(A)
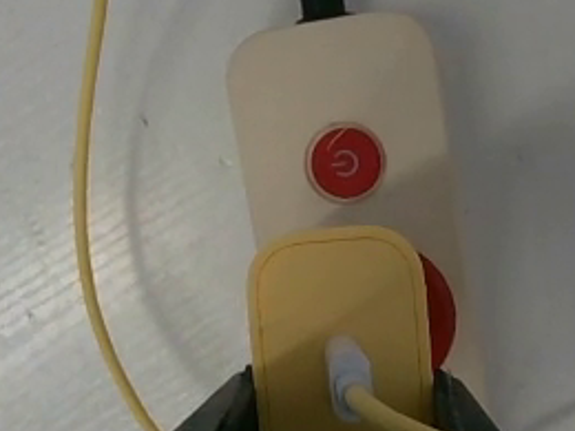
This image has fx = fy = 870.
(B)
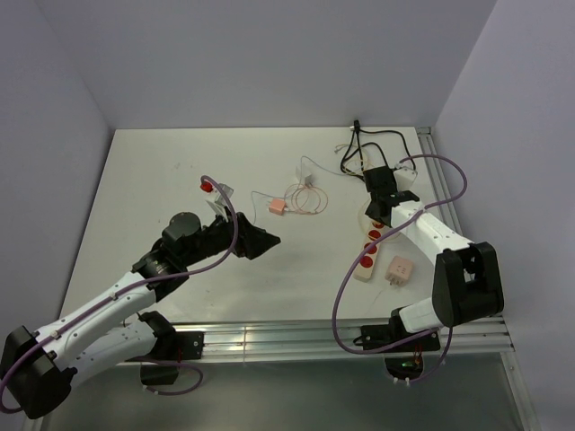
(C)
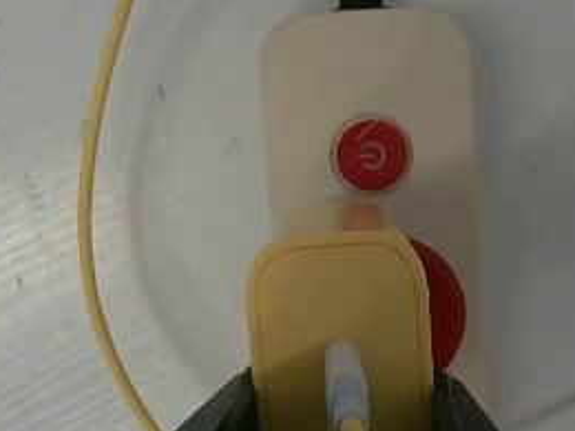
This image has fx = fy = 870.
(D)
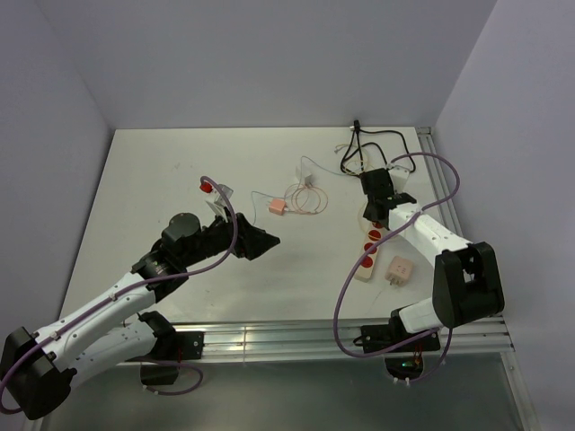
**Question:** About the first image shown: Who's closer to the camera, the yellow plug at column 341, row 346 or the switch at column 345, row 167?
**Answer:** The yellow plug

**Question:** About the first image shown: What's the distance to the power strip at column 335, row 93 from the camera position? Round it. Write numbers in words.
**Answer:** Nineteen centimetres

